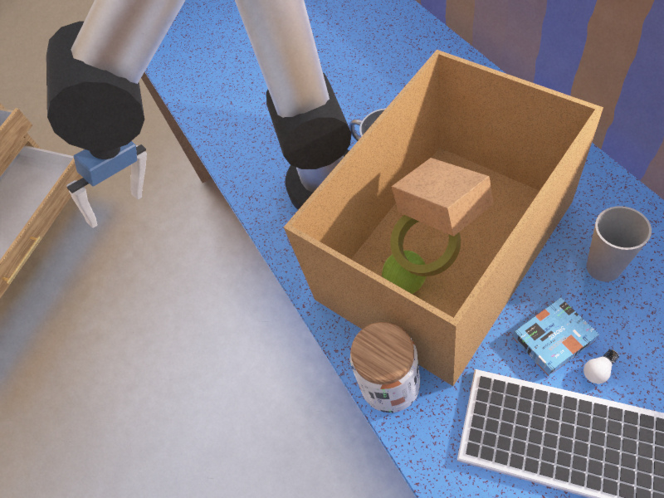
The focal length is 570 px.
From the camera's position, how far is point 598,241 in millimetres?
807

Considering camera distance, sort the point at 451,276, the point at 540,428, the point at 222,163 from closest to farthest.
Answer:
the point at 540,428 → the point at 451,276 → the point at 222,163

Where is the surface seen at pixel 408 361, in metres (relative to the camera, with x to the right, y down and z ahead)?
(0.097, 0.142, 0.724)

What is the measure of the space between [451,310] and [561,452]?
0.250m

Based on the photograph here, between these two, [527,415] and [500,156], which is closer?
[527,415]

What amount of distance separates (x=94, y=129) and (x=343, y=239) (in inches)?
15.45

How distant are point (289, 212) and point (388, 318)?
34.6 centimetres

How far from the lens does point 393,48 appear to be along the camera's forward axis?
1.225m

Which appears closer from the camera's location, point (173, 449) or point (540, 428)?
point (540, 428)

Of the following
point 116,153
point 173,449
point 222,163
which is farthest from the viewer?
point 173,449

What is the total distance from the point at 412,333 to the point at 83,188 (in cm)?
51.7

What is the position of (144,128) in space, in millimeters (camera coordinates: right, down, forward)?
(-717, -463, 2200)

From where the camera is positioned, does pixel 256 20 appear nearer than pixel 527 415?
Yes

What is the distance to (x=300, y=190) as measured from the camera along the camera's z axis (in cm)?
102.4

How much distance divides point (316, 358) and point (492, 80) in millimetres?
976

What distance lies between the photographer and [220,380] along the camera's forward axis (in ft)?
5.306

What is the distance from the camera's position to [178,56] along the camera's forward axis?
52.42 inches

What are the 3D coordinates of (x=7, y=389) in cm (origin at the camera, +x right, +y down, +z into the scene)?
(-96.7, 42.0, 171.4)

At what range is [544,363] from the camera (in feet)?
2.646

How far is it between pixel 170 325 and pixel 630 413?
1.314 meters

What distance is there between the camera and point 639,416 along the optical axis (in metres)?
0.762

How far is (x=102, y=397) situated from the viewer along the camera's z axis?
5.411ft

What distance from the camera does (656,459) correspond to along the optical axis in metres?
0.732
